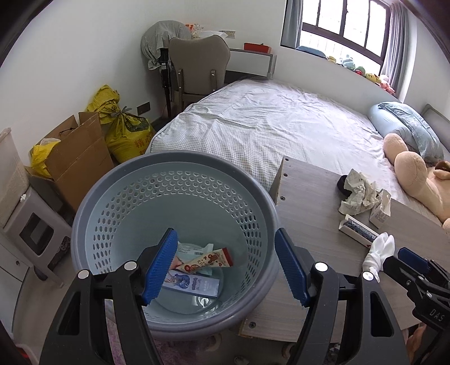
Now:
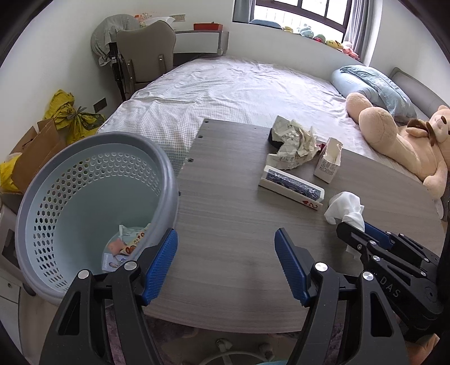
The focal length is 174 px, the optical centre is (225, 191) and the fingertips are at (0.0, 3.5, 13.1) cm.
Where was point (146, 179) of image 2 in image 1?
[226, 205]
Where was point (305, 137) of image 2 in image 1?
[368, 190]
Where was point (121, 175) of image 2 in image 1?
[196, 195]
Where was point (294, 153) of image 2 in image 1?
[360, 203]
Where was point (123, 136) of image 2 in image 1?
[209, 158]
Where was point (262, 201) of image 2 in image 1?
[340, 243]
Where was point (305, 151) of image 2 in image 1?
[367, 202]
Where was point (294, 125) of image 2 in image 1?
[363, 179]
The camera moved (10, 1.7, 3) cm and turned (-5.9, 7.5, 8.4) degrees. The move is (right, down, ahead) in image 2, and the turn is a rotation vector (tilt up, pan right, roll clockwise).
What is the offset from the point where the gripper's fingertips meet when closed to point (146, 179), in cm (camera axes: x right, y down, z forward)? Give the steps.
In image 1: (226, 205)
Lens distortion: too large to triangulate
Depth ≈ 27.2 cm
Right of the camera ≈ -13.5 cm
Down from the camera ≈ -2.1 cm
From the fingertips = (right, down, depth) − fingertips = (-13.5, -2.1, 27.2) − (0.0, 3.5, 13.1) = (-13.5, -5.6, 14.1) cm
Would closing now pinch that exact spot? no
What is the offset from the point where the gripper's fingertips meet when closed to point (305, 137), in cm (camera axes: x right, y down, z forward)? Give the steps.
In image 1: (368, 190)
Lens distortion: too large to triangulate
Depth ≈ 22.0 cm
Right of the camera ≈ 11.4 cm
Down from the camera ≈ -7.7 cm
From the fingertips = (right, down, depth) − fingertips = (11.4, -7.7, 22.0) − (0.0, 3.5, 13.1) = (11.4, -11.2, 8.9) cm
Would closing now pinch that exact spot? no
